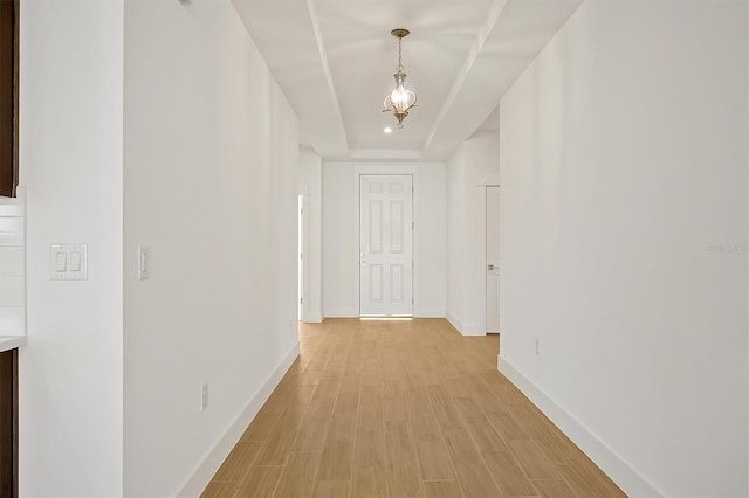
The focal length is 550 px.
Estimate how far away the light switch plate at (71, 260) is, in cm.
178.2
